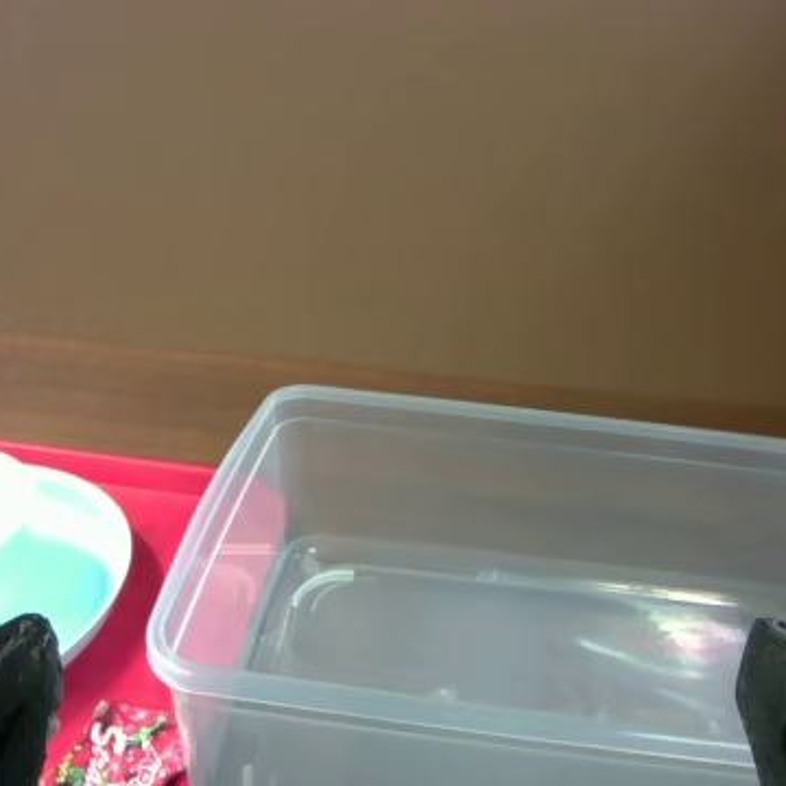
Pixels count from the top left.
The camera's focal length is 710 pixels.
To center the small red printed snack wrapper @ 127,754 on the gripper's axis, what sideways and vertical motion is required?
left: 0.102 meters / down: 0.160 meters
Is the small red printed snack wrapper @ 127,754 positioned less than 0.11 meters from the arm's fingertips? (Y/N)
N
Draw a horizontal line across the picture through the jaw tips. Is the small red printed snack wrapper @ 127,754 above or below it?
below
